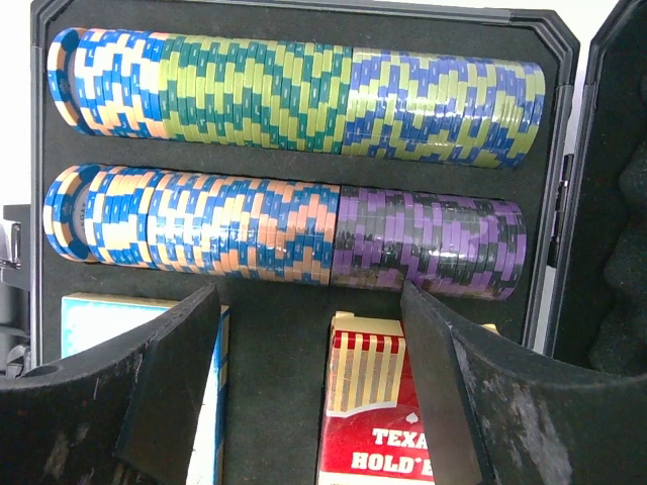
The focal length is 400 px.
Say the depth of point (384, 180). I need it in inches.
Depth: 6 inches.
Length of the straight line joining point (384, 180) and point (291, 276)? I need it in inches.
Approximately 2 inches.
Determine the distance from point (442, 265) to point (308, 27). I need it in inches.
It's about 4 inches.
how far away is point (81, 150) from the camera in this shot
I need it in inches.
6 inches, roughly.
